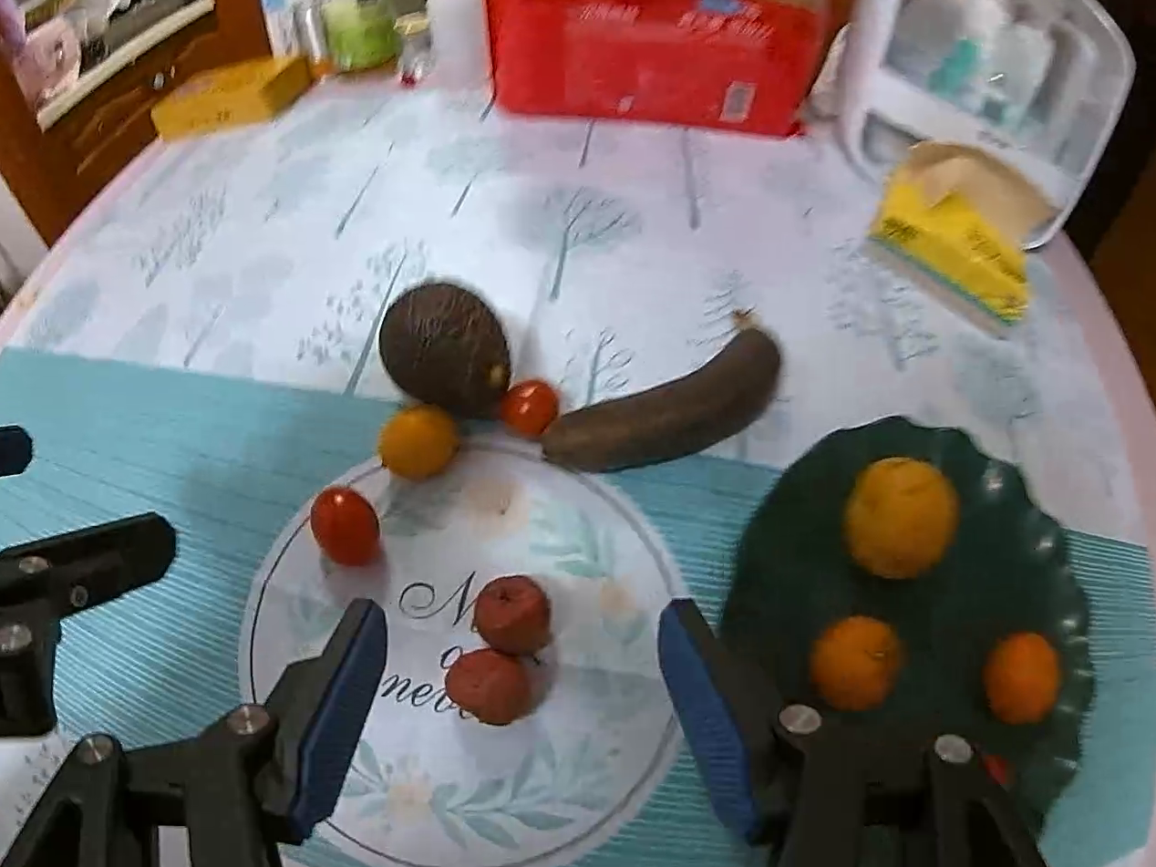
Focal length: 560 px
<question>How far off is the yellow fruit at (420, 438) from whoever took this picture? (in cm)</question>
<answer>24.4 centimeters or so.</answer>
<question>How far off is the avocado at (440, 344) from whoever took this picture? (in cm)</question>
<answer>23.6 centimeters or so.</answer>
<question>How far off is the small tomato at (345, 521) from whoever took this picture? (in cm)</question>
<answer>22.5 centimeters or so.</answer>
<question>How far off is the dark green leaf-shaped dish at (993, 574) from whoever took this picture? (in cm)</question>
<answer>21.4 centimeters or so.</answer>
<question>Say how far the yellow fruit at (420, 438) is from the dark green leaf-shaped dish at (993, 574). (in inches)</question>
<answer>~12.0 inches</answer>
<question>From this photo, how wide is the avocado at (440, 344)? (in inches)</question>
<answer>That'd be about 2.6 inches.</answer>
